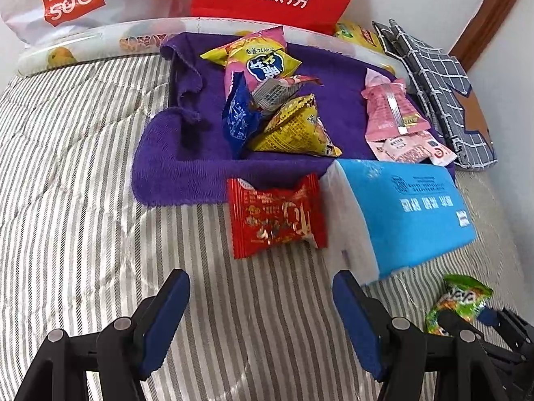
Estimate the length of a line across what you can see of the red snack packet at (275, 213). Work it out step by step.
Actual size ≈ 6.6 cm
Endpoints: (231, 219), (321, 207)
Apparent size = √((321 - 231)² + (219 - 207)²) = 91 px
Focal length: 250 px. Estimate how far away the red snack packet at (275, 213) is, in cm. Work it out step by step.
Distance = focal length × actual size / apparent size = 250 × 6.6 / 91 = 18.1 cm
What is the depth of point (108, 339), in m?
0.06
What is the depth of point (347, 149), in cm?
24.9
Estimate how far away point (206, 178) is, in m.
0.16
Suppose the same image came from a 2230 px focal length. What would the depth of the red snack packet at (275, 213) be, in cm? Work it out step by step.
Distance = focal length × actual size / apparent size = 2230 × 6.6 / 91 = 161.7 cm
